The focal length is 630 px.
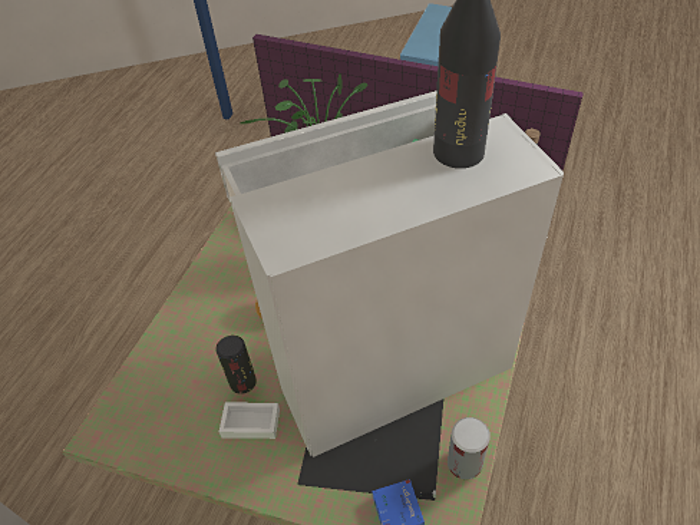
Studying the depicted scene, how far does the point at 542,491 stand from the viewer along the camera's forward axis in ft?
6.395

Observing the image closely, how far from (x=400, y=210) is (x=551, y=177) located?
0.226 metres

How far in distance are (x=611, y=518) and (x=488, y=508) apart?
15.16 inches

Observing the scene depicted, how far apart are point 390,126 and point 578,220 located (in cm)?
194.3

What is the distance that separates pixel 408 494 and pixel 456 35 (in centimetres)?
75.1

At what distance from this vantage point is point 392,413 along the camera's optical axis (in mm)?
1189

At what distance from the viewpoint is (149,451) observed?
1208 mm

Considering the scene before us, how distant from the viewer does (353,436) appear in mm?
1187

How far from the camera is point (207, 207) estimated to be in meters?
2.904

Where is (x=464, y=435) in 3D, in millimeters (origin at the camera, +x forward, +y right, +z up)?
(1054, 194, -294)

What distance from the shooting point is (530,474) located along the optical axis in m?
1.990

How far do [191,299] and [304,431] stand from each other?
0.486 meters

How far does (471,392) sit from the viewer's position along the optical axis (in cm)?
124.4

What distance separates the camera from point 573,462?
6.575 ft

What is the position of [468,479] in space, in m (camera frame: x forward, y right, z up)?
(1.125, 0.216, -0.396)

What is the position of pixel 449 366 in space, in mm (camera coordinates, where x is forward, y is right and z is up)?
(1152, 185, -192)

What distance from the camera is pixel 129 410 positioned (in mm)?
1268

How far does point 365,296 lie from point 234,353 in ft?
1.265
